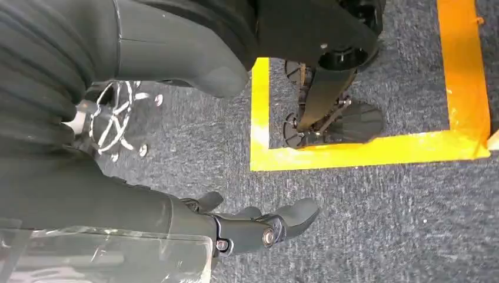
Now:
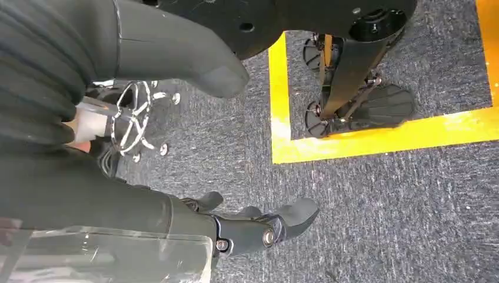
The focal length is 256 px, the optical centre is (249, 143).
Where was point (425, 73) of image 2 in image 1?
[394, 94]
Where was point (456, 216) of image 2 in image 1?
[415, 228]
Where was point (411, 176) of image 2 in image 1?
[377, 190]
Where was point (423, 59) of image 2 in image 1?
[393, 81]
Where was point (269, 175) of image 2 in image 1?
[246, 182]
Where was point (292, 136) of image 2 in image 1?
[270, 145]
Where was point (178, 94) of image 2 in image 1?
[160, 95]
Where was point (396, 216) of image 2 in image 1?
[362, 227]
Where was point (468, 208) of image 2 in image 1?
[424, 221]
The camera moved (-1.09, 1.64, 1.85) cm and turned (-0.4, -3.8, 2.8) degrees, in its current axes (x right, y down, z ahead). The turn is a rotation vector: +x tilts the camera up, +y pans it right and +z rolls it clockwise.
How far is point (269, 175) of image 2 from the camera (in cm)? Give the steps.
Same point in image 1: (246, 182)
Lens distortion: small
With the camera's turn undone = (246, 182) rotated by (0.4, 3.8, -2.8) degrees = (265, 180)
Disparity in y = 180 - 175 = 5 px, too small to triangulate
Depth ≈ 73.9 cm
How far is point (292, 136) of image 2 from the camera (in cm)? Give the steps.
Same point in image 1: (270, 145)
Lens distortion: small
With the camera's turn undone = (270, 145) rotated by (0.4, 3.8, -2.8) degrees = (287, 142)
Disparity in y = 142 - 136 = 6 px, too small to triangulate
Depth ≈ 71.5 cm
